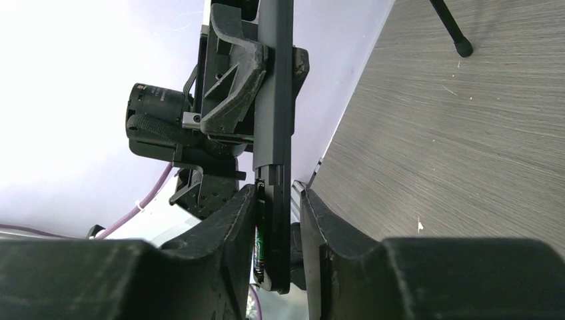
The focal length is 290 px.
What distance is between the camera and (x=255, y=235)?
5.27 inches

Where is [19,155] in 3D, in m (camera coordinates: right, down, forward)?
(-0.543, -0.013, 0.585)

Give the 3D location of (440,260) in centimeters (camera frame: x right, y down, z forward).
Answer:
(1.8, 1.2, 3.3)

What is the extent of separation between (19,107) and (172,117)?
1.659ft

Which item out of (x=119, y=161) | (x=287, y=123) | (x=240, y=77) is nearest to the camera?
(x=287, y=123)

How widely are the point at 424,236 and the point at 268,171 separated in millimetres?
344

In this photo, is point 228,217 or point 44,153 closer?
point 228,217

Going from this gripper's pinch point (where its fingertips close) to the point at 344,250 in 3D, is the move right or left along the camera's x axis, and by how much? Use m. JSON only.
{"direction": "right", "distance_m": 0.018}

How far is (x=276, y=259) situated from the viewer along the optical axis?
4.71 inches

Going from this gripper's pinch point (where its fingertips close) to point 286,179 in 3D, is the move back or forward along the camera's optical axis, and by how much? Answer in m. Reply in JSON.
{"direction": "back", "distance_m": 0.025}

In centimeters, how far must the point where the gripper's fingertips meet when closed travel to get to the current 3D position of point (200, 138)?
16.9

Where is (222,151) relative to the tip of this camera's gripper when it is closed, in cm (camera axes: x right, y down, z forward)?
(-6.0, -2.7, 14.8)

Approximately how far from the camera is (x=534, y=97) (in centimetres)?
32.0

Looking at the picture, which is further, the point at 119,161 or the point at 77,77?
the point at 119,161

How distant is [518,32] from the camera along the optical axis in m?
0.358

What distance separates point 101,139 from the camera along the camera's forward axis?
0.616 metres

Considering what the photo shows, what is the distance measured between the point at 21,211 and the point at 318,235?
2.622ft

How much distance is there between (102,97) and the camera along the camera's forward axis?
0.590 meters

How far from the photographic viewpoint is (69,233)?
67.0 centimetres

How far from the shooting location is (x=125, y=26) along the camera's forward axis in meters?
0.557

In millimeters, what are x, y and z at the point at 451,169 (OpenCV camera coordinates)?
(225, 12, 385)

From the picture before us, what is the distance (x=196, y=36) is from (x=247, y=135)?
486mm

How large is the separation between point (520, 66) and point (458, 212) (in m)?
0.191

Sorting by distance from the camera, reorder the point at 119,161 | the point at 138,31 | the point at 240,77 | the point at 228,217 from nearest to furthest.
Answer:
the point at 228,217 < the point at 240,77 < the point at 138,31 < the point at 119,161

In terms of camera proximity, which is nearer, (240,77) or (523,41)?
(240,77)

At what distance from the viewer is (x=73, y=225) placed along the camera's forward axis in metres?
0.666

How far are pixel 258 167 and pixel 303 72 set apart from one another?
51 millimetres
